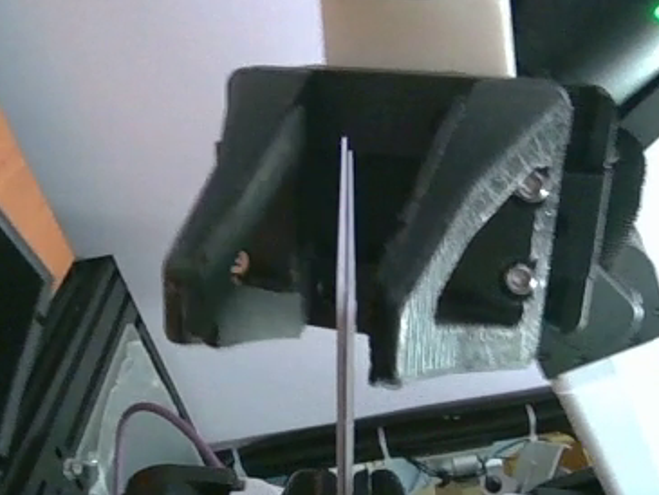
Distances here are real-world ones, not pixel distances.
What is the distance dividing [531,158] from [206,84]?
492 mm

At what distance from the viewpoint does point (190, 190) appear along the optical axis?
2.133ft

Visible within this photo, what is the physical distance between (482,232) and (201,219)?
64 mm

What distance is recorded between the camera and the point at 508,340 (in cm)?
15.4

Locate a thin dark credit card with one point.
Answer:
[345,306]

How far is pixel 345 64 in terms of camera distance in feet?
0.631

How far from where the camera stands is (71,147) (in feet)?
2.042

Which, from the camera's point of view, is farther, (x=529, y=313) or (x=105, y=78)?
(x=105, y=78)

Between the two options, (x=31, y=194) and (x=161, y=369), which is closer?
(x=31, y=194)

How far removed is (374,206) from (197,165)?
47.7 centimetres

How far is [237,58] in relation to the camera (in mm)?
585

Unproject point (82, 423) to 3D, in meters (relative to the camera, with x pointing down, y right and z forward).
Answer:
(0.140, -0.197, 0.559)

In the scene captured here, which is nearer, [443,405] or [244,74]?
[244,74]

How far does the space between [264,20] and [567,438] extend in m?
0.518

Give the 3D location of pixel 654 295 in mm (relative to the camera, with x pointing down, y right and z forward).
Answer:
(19, 130, 281)

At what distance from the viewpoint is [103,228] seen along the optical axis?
2.191 feet

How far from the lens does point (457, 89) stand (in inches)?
6.55

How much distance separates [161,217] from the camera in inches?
26.16
